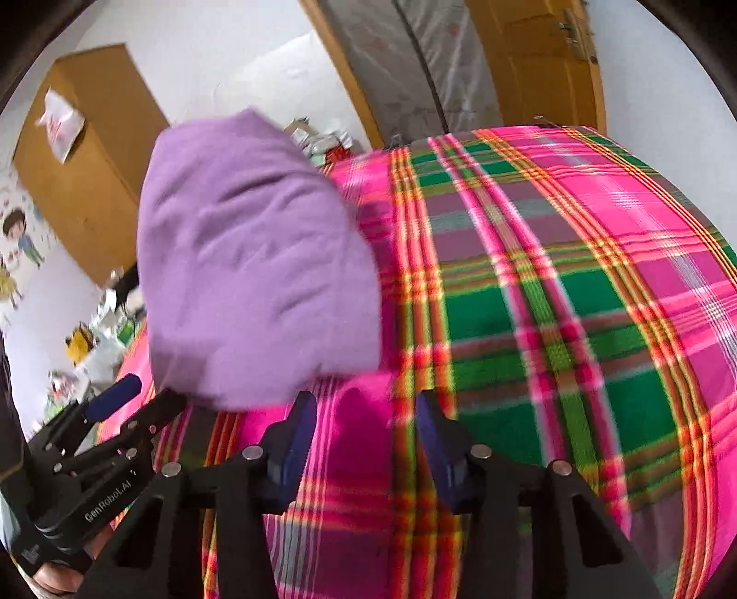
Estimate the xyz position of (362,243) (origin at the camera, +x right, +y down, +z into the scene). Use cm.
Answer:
(-0.2, -4.5, 15.7)

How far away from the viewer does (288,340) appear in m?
0.129

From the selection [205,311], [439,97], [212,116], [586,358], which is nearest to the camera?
[586,358]

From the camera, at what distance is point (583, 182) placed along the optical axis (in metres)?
0.184

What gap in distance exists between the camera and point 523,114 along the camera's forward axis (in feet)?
3.091

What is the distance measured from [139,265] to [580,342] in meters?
0.290

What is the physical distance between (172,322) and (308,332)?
4.80 inches

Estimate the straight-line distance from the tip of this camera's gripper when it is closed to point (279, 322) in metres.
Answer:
0.056

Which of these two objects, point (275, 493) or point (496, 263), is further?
point (496, 263)

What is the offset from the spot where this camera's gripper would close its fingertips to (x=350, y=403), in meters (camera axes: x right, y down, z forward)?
(-0.009, 0.006, 0.014)

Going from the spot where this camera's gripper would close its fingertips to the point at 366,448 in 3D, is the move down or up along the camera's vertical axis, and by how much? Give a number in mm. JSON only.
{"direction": "down", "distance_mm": 23}

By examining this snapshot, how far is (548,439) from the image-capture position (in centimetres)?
9.3

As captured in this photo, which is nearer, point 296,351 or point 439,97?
point 296,351

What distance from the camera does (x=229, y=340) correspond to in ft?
0.483

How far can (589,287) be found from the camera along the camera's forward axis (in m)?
0.126

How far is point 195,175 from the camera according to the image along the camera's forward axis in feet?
0.465

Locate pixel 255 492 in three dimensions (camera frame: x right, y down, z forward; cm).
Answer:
(-3.0, 4.6, 6.2)

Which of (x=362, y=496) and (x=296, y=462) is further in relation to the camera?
(x=362, y=496)

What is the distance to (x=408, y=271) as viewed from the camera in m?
0.190

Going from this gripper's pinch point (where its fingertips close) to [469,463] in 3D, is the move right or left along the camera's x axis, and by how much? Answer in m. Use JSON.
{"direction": "right", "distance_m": 0.030}

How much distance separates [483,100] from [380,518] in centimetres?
192.8

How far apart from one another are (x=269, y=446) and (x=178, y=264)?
0.150 meters

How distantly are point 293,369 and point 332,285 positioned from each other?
4.4cm

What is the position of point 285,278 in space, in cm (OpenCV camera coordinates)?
(-4.0, -2.2, 13.7)

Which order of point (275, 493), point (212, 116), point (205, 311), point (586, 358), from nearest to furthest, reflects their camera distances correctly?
point (275, 493) → point (586, 358) → point (205, 311) → point (212, 116)

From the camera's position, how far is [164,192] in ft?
0.459

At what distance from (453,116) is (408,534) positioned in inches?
73.87
